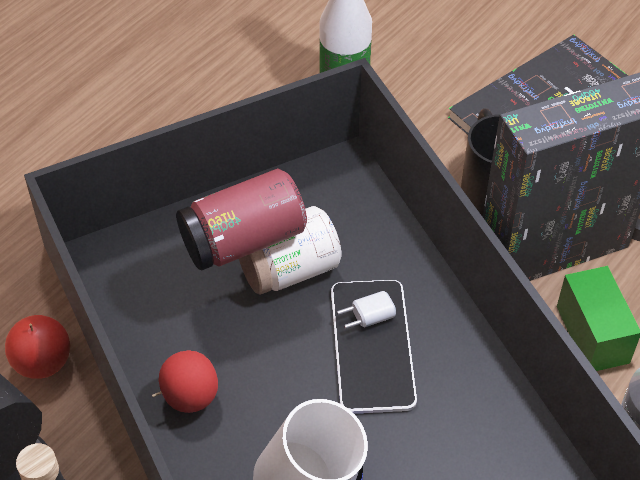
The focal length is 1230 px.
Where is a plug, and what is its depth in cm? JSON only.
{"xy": [371, 309], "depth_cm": 128.0}
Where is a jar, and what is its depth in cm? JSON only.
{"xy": [295, 256], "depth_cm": 128.5}
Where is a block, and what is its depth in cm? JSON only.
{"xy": [598, 318], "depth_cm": 124.3}
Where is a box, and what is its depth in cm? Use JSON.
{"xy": [567, 177], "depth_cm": 121.6}
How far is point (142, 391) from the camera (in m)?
1.25
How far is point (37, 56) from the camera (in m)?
1.56
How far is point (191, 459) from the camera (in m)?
1.20
